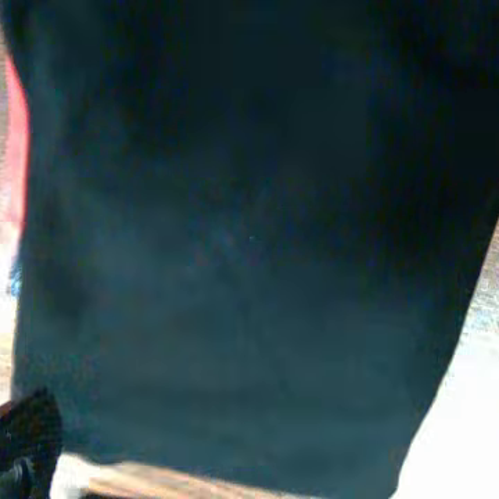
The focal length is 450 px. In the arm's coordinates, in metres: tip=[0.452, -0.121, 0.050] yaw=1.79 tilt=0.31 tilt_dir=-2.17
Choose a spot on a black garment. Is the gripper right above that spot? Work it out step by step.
Black garment: at (282, 140)
Spot straight below the gripper: (307, 326)
Gap right in the image ≈ -0.009 m
Gap up in the image ≈ 0.057 m
Image right, in the arm's axes = (cos(yaw), sin(yaw)) = (cos(1.79), sin(1.79)) = (-0.217, 0.976)
Image up, in the arm's axes = (-sin(yaw), cos(yaw)) = (-0.976, -0.217)
Move = gap right × image right + gap up × image up = -0.009 × (-0.217, 0.976) + 0.057 × (-0.976, -0.217) = (-0.054, -0.021) m
Target = tip + move = (0.452, -0.121) + (-0.054, -0.021) = (0.398, -0.142) m
Length of the move = √((-0.054)² + (-0.021)²) = 0.058 m
Lined up (within 0.02 m)? 0.058 ≥ 0.02, so no
